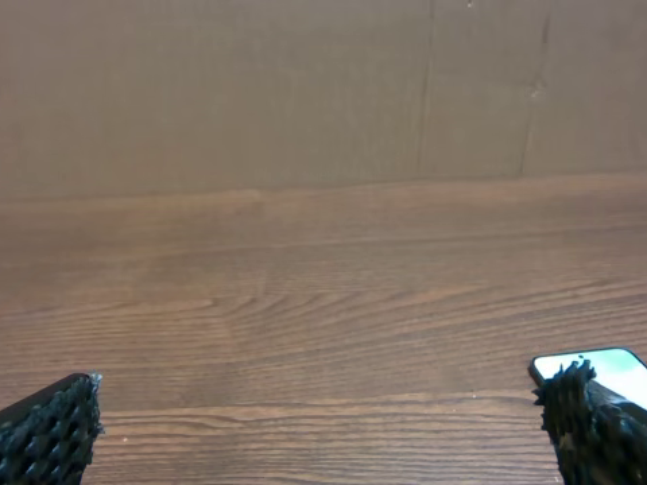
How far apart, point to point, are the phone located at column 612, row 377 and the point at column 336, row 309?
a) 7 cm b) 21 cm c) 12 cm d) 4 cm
b
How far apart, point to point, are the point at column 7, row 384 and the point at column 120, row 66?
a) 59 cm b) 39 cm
b
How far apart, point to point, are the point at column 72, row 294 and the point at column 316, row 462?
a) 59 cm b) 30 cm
b
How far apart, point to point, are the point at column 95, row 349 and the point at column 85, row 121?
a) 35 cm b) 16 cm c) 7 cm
a
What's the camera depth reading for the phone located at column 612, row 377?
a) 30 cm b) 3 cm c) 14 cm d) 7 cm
a
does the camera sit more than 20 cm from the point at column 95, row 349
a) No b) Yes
b
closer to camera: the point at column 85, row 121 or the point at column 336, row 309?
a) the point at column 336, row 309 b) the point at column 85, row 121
a
